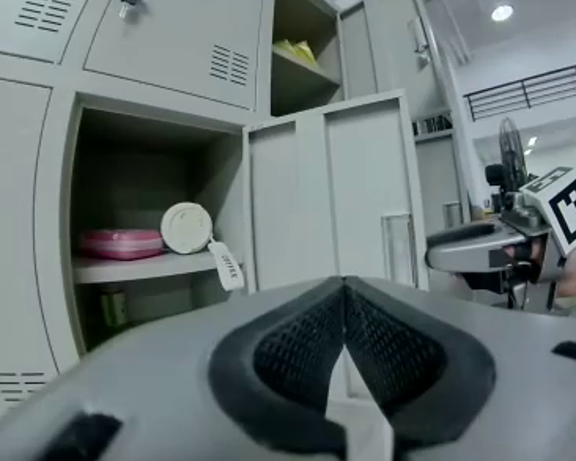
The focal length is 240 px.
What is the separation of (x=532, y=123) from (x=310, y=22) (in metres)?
6.295

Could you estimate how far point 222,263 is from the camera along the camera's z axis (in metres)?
0.387

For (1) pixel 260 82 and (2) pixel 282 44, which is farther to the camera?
(2) pixel 282 44

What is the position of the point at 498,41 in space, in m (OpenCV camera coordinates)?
(4.979, -4.292, 3.053)

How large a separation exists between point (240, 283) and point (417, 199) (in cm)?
27.4

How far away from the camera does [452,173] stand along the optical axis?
393 mm

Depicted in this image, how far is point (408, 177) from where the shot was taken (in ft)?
0.827

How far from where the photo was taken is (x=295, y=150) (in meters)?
0.329

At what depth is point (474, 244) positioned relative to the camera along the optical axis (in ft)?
0.639

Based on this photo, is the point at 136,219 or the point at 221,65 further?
the point at 136,219

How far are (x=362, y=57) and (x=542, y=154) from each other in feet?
21.642

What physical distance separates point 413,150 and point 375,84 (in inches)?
13.84

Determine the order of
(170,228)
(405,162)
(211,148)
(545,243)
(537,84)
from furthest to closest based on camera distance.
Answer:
(537,84)
(211,148)
(170,228)
(405,162)
(545,243)

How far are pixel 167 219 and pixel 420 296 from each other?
1.371 ft

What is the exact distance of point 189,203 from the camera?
0.430m

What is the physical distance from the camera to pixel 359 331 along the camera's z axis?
0.332 feet

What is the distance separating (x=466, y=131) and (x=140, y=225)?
6.151 m

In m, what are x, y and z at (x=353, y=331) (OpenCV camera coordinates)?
(0.028, 0.047, 0.107)

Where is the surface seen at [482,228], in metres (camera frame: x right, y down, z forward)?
(0.226, 0.011, 0.228)

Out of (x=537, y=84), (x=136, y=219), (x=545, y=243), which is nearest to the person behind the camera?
(x=545, y=243)

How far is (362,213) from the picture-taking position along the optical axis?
0.290m

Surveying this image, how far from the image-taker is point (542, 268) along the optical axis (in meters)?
0.153

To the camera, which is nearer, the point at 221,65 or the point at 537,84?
the point at 221,65
